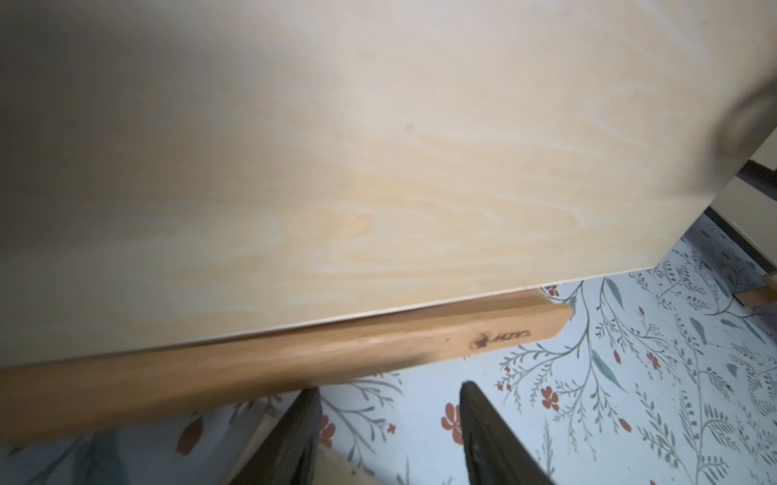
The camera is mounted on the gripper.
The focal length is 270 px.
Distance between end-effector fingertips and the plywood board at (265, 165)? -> around 8.0 centimetres
